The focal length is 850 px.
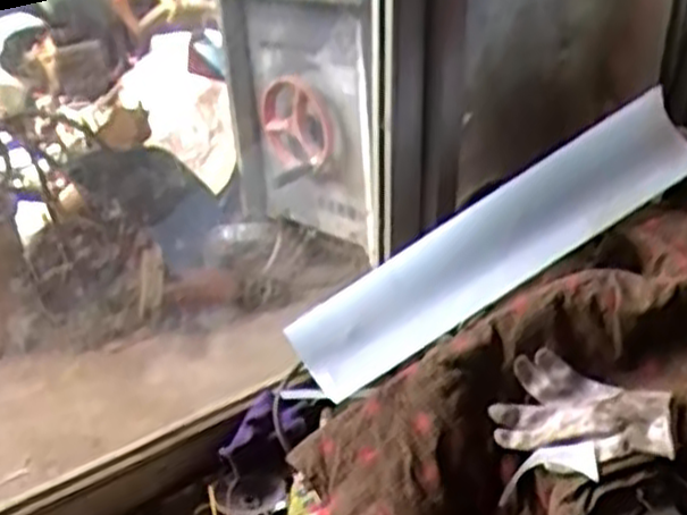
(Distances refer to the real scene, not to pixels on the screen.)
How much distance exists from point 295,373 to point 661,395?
1.512 feet

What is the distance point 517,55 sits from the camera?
4.531 ft

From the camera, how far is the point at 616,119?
3.852 feet

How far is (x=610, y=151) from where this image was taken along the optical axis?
3.747 feet

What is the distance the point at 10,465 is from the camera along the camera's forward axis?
1331 mm

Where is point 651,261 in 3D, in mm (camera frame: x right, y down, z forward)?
(373, 5, 1025)

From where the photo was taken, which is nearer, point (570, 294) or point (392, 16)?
point (570, 294)

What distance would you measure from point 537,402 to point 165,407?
0.694 m

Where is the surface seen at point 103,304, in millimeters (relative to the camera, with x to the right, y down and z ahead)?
(-296, 58, 1053)

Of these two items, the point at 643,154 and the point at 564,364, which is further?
the point at 643,154

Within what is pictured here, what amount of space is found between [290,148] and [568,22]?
60.0cm

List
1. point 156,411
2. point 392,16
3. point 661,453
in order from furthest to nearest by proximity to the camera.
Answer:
point 156,411 > point 392,16 > point 661,453

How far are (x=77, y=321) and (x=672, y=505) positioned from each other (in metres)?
0.731

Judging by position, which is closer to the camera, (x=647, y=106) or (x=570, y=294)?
(x=570, y=294)

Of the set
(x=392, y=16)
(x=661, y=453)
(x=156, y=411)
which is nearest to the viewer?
(x=661, y=453)

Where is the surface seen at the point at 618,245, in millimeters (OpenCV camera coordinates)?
(349, -15, 1076)

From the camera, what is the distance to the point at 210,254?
174.2cm

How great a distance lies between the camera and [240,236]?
1.703 metres

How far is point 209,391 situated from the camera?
142.2 cm

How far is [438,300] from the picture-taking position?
1.088 m

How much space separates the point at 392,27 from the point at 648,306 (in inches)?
18.41

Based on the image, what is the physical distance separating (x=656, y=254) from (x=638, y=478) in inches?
11.03

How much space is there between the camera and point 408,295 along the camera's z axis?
3.535 feet
